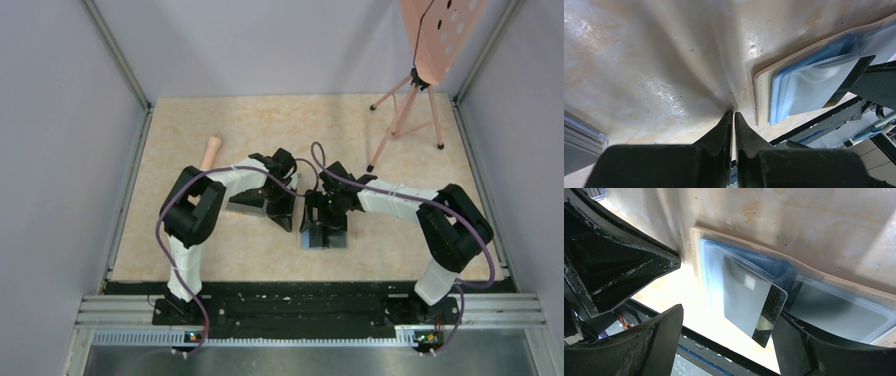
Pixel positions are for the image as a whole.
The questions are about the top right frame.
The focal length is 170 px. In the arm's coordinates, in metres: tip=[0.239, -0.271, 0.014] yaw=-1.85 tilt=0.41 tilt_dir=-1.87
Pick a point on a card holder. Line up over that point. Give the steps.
Card holder: pixel (762, 94)
Going straight down, the gripper lands at: (731, 113)
Error right in the image: about 0.025 m
Error up in the image: about 0.022 m
Image right, in the arm's axes = (cos(yaw), sin(yaw)) = (cos(-1.85), sin(-1.85)) = (-0.276, -0.961)
Image up, in the arm's axes = (-sin(yaw), cos(yaw)) = (0.961, -0.276)
Move = error right * image right + error up * image up = 0.025 * (-0.276, -0.961) + 0.022 * (0.961, -0.276) = (0.014, -0.030) m
New position = tip + move = (0.239, -0.271) + (0.014, -0.030) = (0.253, -0.301) m
Distance to move = sqrt(0.014^2 + (-0.030)^2) = 0.033 m
Lined up to begin with (within 0.02 m)? 0.033 >= 0.02, so no
